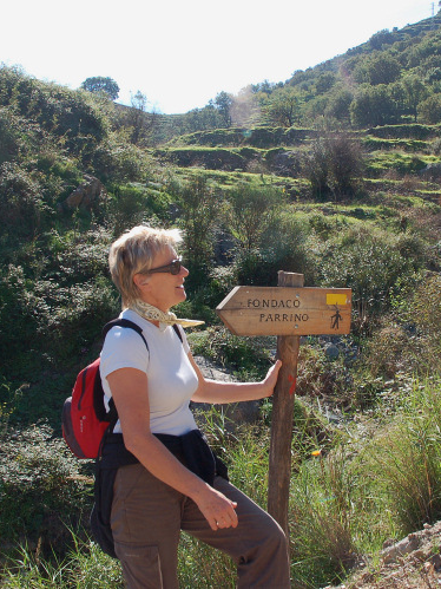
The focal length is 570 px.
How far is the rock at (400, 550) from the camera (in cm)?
294.3
